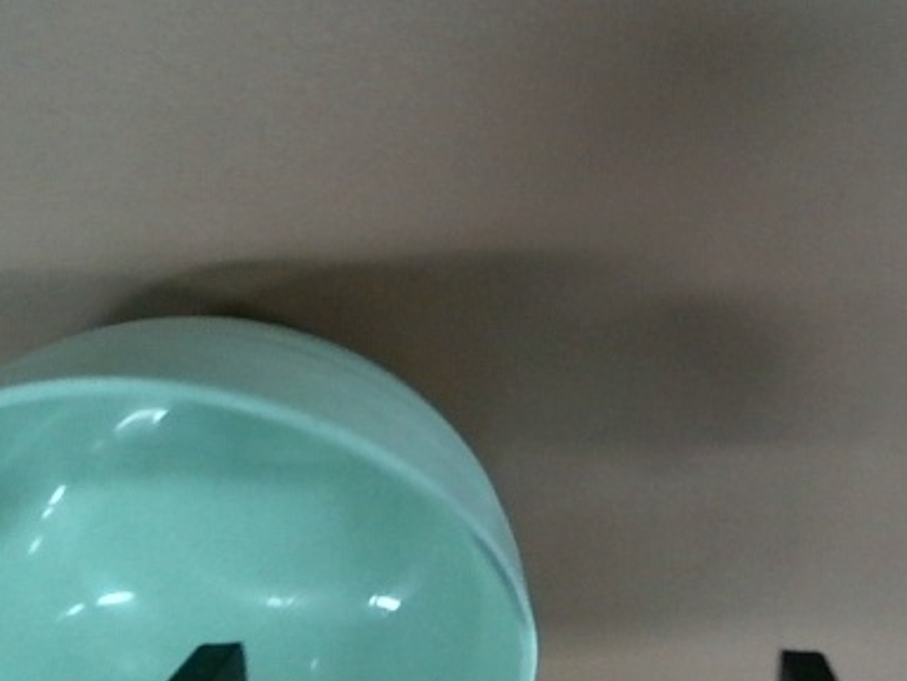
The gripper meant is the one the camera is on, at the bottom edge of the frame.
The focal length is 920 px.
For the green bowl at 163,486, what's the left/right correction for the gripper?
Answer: left by 0.088 m
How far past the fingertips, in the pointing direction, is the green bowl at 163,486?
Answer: 0.056 m
